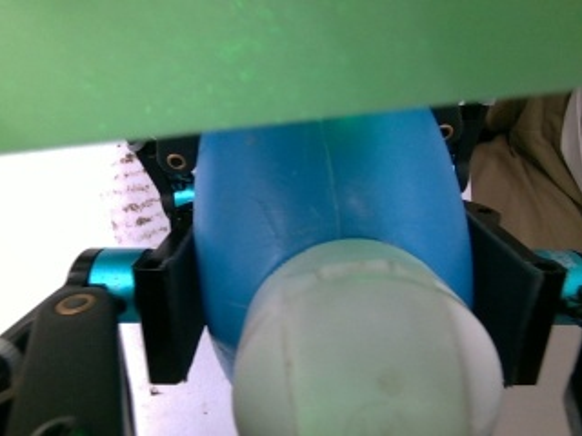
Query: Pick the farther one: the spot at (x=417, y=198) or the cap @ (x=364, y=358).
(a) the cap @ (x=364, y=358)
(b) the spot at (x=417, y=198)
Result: b
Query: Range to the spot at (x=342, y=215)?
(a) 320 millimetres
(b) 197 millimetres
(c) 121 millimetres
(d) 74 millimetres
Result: d
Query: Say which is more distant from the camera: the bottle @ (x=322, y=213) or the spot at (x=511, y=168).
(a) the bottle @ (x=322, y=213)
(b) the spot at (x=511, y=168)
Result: b
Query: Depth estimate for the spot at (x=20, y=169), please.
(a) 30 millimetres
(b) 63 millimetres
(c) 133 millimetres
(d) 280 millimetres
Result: d
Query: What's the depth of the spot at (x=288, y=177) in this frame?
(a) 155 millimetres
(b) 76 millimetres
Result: b
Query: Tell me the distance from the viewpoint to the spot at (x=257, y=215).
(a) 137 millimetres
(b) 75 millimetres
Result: b
